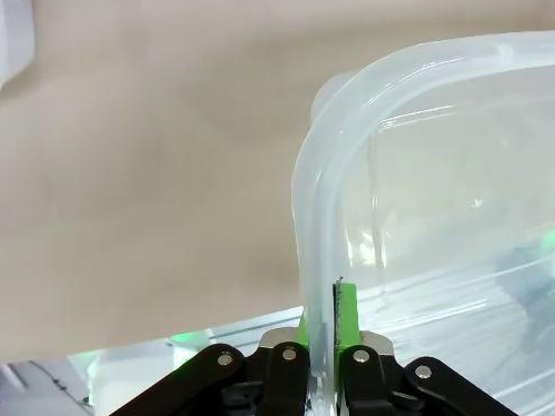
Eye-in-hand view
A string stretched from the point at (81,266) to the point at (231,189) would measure 16.3 centimetres.
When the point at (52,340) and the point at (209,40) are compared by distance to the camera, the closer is the point at (209,40).
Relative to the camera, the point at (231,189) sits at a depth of 34.0 centimetres.
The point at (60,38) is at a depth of 26.5 centimetres.
